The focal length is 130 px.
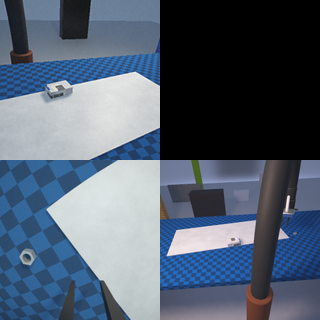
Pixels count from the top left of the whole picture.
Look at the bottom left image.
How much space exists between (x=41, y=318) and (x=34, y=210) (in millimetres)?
159

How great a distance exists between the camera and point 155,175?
0.376ft

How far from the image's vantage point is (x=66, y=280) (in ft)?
0.493

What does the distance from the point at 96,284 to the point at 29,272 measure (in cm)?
8.3

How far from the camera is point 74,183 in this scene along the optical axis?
122mm

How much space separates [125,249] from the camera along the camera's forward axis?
0.448 ft

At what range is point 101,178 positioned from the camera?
0.118 metres

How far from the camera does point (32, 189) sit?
0.124m

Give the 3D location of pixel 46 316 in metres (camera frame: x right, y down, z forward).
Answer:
(-0.050, 0.116, 0.169)

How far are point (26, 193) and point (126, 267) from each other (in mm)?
137

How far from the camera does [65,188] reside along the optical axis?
0.406 feet

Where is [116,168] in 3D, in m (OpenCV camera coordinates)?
(0.038, -0.072, 0.115)

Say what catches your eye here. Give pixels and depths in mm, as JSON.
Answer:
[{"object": "nut", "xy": [25, 259], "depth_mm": 140}]

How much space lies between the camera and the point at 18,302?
16.3 centimetres
